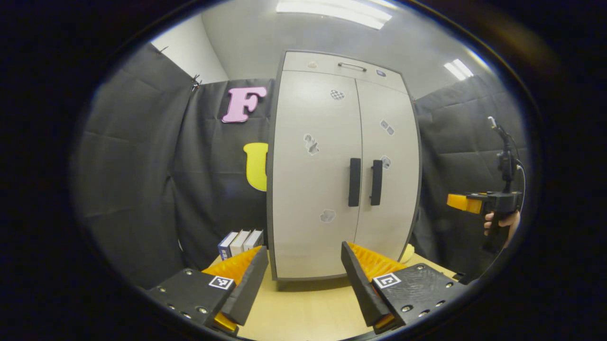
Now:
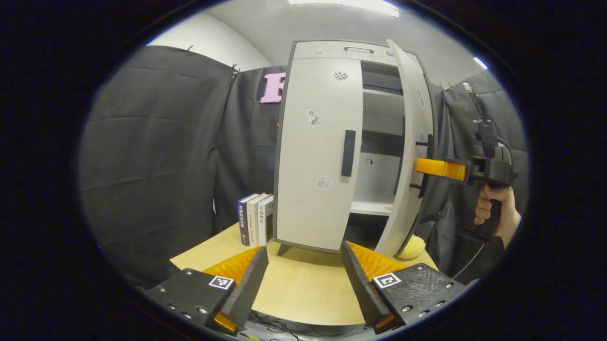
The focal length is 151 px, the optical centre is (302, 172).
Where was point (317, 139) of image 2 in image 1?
[317, 169]
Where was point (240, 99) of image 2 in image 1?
[198, 117]
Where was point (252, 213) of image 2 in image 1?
hidden
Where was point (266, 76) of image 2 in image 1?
[231, 90]
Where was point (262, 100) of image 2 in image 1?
[224, 119]
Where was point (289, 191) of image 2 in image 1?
[287, 227]
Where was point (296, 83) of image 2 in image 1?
[289, 100]
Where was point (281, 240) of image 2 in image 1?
[281, 278]
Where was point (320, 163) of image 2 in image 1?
[322, 195]
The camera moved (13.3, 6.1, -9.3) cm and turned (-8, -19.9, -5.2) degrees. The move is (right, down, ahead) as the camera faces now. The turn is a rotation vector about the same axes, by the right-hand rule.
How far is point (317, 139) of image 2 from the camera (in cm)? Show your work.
Same point in image 1: (317, 169)
Lens distortion: small
Corrected for the turn = (317, 169) rotated by (8, 19.9, 5.2) degrees = (376, 150)
Parallax in x = 376 - 317 = 59 px
Pixels from centre = 376 - 302 = 74 px
Depth = (focal length · move right - pixels from centre · move ahead) / parallax = (151 · 13.3 - 74 · (-9.3)) / 59 = (2008.3 - (-688.2)) / 59 = 2696.5 / 59 = 45.7 cm
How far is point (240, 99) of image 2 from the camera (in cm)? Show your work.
Same point in image 1: (198, 117)
Lens distortion: too large to triangulate
Depth ≈ 100.1 cm
